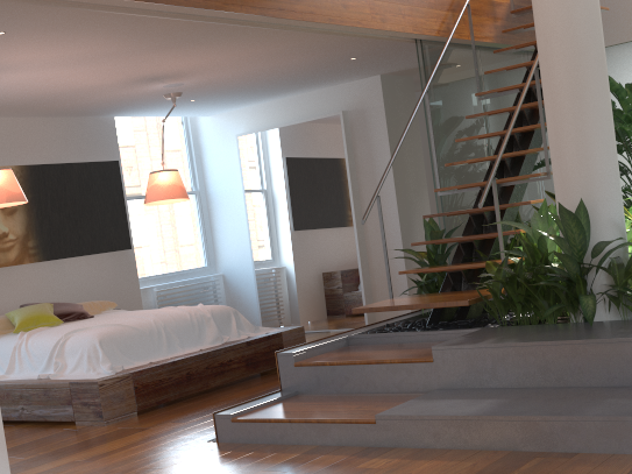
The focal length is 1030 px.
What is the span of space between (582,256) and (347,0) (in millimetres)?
2364

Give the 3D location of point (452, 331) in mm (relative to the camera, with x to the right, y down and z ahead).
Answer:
(759, 530, 5825)

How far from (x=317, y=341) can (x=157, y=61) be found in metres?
2.44

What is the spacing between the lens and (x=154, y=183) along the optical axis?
7846 millimetres

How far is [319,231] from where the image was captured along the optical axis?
1016cm

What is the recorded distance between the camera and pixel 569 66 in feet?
17.7

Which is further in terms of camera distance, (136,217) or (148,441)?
(136,217)

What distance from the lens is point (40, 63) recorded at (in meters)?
6.68

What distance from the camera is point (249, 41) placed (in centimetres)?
706

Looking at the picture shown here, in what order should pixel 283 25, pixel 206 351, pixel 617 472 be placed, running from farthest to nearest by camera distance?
pixel 206 351 → pixel 283 25 → pixel 617 472

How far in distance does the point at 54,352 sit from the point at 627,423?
4196mm

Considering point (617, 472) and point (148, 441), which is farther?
point (148, 441)

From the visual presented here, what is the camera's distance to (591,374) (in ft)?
15.7

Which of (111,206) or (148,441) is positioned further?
(111,206)

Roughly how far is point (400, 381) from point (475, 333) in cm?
50

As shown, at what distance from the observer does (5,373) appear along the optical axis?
23.6 feet

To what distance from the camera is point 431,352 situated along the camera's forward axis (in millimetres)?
5484

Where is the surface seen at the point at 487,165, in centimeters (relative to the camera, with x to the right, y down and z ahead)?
(134, -55, 830)

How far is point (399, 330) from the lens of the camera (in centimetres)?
633

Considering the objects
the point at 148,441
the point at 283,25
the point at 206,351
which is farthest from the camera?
the point at 206,351

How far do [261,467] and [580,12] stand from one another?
9.13 ft

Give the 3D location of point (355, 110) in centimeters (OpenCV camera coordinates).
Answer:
(37, -120, 994)

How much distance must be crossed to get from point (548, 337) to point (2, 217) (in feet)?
17.2
